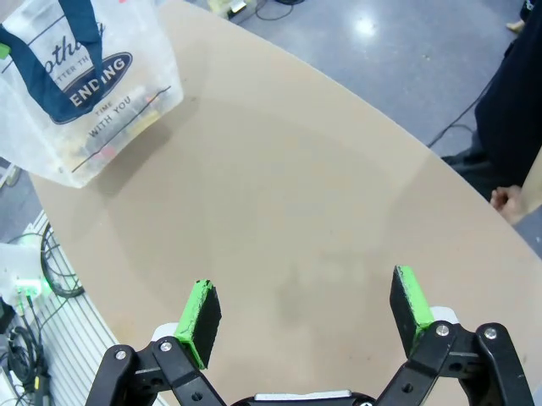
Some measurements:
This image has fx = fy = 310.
How far into the scene is the surface at (273, 231), counting from the camera?
[1] 46 cm [2] 69 cm [3] 104 cm
1
please estimate depth for the surface at (434, 117)
[1] 78 cm [2] 46 cm [3] 133 cm
3
Could you estimate how far the surface at (502, 268) is from the camera?
[1] 80 cm [2] 9 cm [3] 38 cm [4] 18 cm
3
